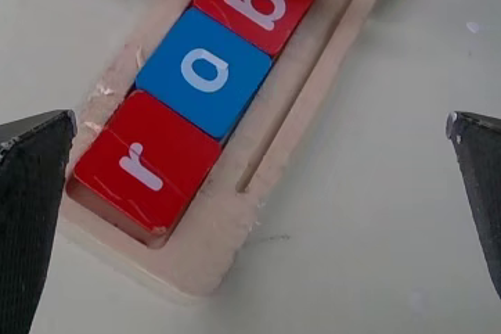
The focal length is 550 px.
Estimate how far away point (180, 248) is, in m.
0.15
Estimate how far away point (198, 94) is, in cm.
15.9
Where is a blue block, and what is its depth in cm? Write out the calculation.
Location: (205, 71)
Edges: (161, 44), (248, 101)
Size in pixels = sqrt((248 - 161)^2 + (101 - 44)^2) = 104 px
Actual size: about 3.1 cm
Distance = focal length * actual size / size in pixels = 550 * 3.1 / 104 = 16.4 cm
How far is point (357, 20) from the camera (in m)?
0.18
